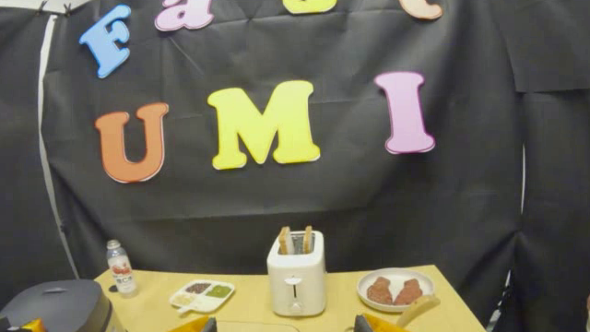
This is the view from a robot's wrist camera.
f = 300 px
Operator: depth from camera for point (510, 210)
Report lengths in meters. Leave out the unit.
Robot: 0.891
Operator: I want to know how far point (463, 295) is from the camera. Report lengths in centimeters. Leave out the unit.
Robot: 90.6
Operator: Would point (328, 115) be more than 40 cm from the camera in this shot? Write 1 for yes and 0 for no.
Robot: 1
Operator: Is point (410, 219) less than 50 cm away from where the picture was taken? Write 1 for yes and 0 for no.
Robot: 0
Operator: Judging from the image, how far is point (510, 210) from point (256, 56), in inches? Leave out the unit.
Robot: 43.7
